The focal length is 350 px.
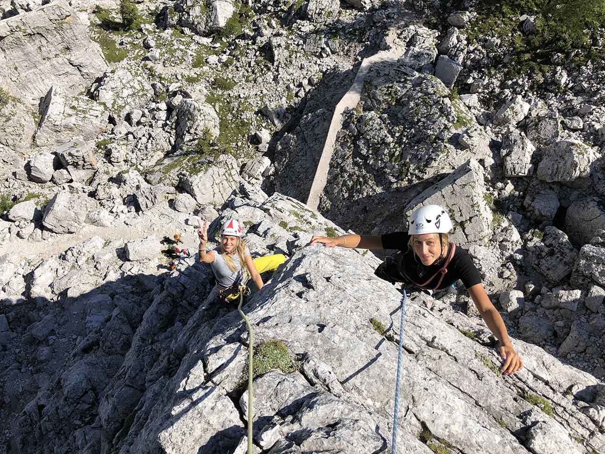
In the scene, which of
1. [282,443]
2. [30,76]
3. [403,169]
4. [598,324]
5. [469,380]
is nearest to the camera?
[282,443]

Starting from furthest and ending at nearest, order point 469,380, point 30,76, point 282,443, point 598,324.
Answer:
1. point 30,76
2. point 598,324
3. point 469,380
4. point 282,443

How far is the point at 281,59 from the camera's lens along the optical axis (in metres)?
27.9

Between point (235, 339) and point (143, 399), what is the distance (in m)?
3.58

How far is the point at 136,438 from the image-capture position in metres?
7.03

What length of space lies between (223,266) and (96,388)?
23.6 feet

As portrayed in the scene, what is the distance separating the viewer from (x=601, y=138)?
1659 cm

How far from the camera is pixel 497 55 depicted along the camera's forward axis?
846 inches

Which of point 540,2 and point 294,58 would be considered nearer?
point 540,2

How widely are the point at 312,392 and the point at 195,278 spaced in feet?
24.8

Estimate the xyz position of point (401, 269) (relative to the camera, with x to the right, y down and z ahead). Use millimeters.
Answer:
(1861, 805, 6523)

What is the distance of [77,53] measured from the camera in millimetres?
26713

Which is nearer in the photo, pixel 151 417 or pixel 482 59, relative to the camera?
pixel 151 417

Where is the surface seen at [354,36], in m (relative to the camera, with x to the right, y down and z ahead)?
(4.17, -15.18, 27.59)

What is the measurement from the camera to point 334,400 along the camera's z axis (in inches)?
220

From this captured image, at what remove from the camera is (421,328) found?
7.58 meters

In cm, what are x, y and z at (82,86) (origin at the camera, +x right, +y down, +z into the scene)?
(-1714, -1094, 2723)

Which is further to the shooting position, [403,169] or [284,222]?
[403,169]

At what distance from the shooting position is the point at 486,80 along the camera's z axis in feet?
70.0

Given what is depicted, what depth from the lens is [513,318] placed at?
14.2m

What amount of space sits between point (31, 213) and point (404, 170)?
912 inches

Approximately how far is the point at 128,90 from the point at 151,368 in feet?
79.4

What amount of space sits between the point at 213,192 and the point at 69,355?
40.8 feet
